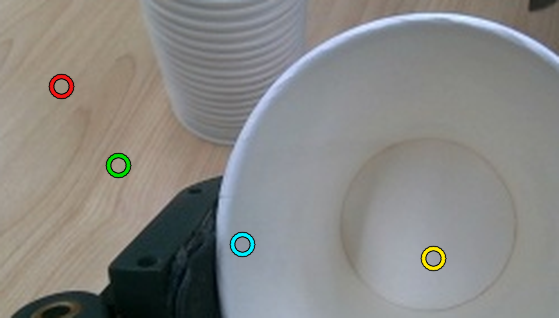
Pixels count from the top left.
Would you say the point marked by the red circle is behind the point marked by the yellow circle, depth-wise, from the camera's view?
Yep
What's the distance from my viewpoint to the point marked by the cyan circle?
Approximately 8.7 cm
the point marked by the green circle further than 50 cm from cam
Nope
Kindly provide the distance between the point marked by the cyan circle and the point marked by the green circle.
Approximately 19.1 cm
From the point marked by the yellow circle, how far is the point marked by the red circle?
Approximately 23.8 cm
